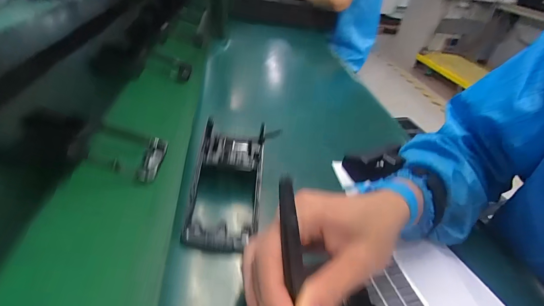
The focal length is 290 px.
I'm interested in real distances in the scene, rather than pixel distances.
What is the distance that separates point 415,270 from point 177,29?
75.5 cm

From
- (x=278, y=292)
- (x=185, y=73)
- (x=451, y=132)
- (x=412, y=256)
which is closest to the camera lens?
(x=278, y=292)

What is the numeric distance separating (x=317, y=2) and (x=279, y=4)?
129mm

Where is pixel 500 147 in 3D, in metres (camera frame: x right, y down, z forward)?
(0.236, -0.006, 0.301)

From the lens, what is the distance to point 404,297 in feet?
0.85

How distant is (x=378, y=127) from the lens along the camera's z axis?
4.247 feet

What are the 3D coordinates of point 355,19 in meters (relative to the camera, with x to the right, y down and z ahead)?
(0.303, -0.485, 1.059)

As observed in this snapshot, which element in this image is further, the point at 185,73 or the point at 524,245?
the point at 185,73

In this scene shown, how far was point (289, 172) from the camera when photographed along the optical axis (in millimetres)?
1341

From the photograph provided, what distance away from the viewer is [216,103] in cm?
108.2

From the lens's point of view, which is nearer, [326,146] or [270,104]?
[270,104]

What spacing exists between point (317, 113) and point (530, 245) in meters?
0.94

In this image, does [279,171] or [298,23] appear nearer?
[298,23]

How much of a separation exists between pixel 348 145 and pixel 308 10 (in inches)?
23.40

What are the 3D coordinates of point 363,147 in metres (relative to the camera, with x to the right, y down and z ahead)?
(0.415, -0.024, 1.323)

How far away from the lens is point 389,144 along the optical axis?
1.33 m

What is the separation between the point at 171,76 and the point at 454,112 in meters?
0.49

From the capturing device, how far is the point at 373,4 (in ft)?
3.38

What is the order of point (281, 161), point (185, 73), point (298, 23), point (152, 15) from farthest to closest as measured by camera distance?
point (281, 161) > point (298, 23) > point (152, 15) > point (185, 73)

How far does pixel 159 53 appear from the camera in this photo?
23.64 inches

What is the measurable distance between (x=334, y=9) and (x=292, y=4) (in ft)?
0.48

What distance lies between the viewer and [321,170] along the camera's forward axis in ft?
4.45

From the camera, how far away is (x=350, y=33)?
3.635 ft
